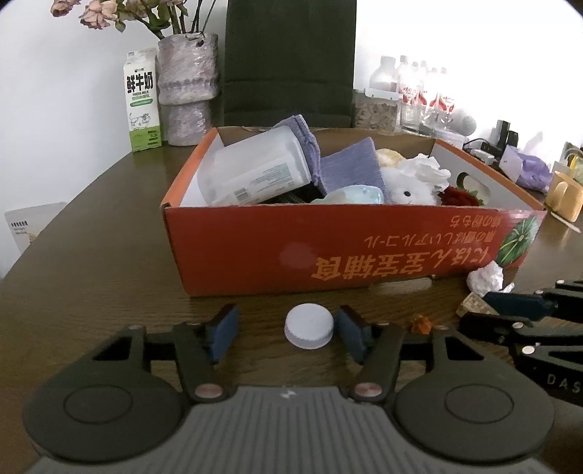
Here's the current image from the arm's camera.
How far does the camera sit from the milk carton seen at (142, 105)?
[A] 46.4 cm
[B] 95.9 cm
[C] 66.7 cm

A

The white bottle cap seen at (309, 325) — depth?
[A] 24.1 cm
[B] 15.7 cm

B

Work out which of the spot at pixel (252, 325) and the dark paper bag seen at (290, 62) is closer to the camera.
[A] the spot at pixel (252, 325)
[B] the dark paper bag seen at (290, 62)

A

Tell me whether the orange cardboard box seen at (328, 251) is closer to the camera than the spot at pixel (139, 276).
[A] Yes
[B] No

A

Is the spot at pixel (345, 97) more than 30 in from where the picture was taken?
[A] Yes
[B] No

B

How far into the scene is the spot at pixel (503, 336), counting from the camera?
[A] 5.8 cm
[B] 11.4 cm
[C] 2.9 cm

B

